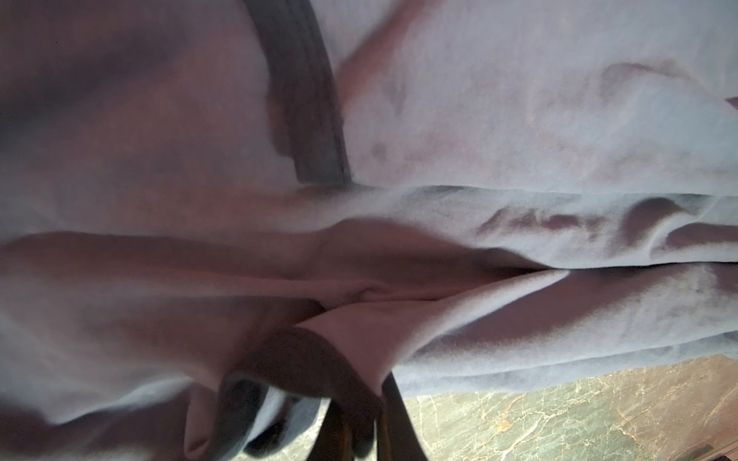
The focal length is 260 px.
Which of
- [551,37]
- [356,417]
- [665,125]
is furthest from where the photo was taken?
[665,125]

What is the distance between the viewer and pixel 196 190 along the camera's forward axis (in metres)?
0.084

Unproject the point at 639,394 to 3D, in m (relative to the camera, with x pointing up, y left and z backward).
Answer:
(-0.132, -0.232, -0.219)

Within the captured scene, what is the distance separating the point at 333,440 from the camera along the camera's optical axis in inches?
2.43

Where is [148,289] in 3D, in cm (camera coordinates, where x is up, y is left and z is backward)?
(-2.0, 7.5, -8.8)

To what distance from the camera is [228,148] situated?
0.083m

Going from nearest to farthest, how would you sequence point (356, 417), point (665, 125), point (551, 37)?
point (356, 417)
point (551, 37)
point (665, 125)

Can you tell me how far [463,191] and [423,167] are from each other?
0.024 meters

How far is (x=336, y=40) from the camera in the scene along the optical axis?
0.255ft

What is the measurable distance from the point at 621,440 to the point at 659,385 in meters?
0.058

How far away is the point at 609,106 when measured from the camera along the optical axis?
0.103 m

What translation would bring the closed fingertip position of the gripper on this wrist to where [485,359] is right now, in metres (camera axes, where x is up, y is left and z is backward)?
(-0.007, -0.055, -0.024)

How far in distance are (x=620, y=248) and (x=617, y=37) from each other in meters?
0.089

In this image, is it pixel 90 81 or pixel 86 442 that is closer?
pixel 90 81

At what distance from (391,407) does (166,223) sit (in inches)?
3.46

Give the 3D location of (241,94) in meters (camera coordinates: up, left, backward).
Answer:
(0.038, 0.039, -0.079)

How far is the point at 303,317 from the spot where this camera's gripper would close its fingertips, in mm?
33

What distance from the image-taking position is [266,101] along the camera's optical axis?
81 mm

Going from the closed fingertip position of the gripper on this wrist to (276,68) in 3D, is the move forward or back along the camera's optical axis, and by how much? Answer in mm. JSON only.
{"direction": "back", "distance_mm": 17}

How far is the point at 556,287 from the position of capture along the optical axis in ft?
0.431

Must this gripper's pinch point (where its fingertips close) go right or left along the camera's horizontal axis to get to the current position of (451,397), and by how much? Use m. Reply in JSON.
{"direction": "right", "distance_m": 0.050}

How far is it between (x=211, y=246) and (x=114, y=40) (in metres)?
0.060

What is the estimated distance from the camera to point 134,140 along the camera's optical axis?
0.251 ft

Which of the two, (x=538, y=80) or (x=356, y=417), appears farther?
(x=538, y=80)

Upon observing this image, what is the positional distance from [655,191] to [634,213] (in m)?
0.012

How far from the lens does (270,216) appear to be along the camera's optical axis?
0.300 feet
